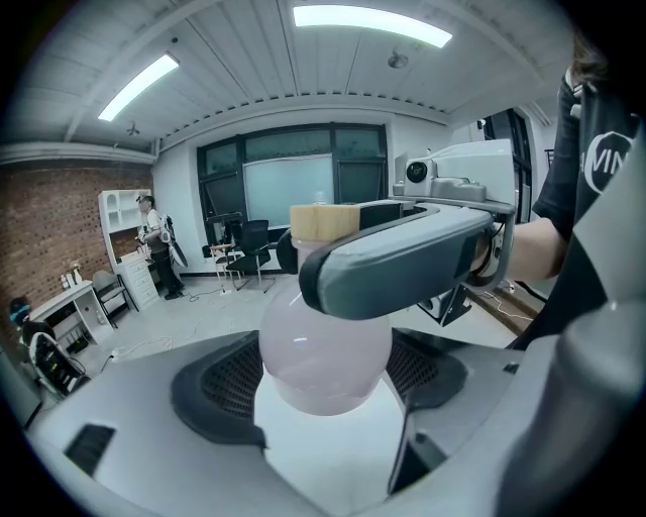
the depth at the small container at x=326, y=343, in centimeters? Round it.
6cm.
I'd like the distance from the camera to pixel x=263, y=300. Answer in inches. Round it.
72in.
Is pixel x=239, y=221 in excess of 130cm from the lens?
Yes.
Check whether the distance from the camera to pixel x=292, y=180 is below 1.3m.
No.
